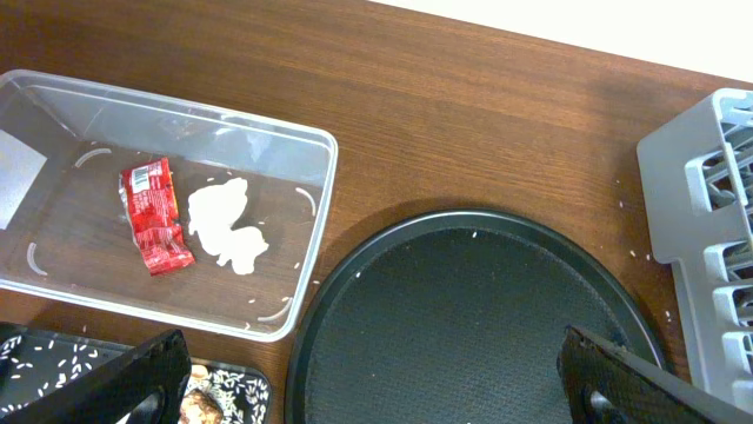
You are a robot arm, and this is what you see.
what sideways move puts the gripper in line with the red wrapper? Use a full sentence. Answer: In the left-right direction, the red wrapper is displaced from the claw by 0.237m to the left.
How far ahead of the fingertips is the red wrapper, measured along the gripper's pointing direction? Use a full sentence. Answer: The gripper's remaining advance to be level with the red wrapper is 0.288m.
